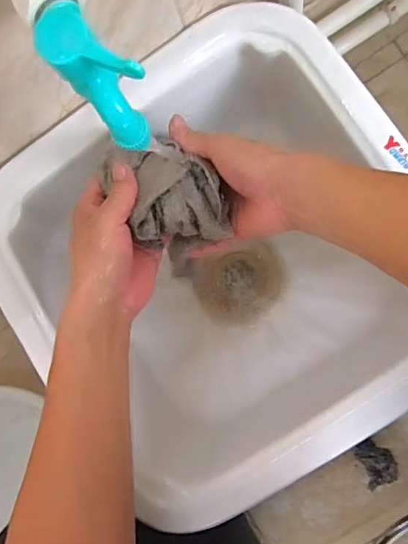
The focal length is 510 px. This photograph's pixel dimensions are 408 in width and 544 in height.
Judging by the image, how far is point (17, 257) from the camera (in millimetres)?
494

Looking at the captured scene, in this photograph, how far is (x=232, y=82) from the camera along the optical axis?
1.665 feet

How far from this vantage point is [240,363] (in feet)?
2.033

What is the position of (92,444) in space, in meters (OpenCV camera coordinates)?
(-0.079, 0.122, 0.360)

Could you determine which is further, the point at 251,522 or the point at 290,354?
the point at 251,522

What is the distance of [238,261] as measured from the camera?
2.194ft

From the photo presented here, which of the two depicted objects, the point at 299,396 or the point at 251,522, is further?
the point at 251,522

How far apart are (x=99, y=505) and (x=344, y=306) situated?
38.2 centimetres

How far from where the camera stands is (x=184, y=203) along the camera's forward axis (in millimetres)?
439

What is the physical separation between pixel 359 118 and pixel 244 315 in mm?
296

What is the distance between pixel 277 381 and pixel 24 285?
30.0 cm

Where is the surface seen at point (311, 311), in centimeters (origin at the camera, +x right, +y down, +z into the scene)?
(13.4, 4.9, 63.5)

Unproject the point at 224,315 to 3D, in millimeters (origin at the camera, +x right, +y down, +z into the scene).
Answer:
(27, 56, 658)

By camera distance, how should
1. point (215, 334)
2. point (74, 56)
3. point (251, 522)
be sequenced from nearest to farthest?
point (74, 56)
point (215, 334)
point (251, 522)

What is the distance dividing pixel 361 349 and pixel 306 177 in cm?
27.4

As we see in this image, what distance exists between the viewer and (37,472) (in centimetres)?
35.5

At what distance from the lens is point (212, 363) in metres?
0.623

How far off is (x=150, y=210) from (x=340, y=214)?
16.0cm

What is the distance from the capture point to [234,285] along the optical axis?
2.181ft

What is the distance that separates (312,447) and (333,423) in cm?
2.8

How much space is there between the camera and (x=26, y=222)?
0.497 meters

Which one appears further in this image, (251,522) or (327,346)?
(251,522)

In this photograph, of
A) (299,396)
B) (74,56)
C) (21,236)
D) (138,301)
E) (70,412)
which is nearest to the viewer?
(74,56)
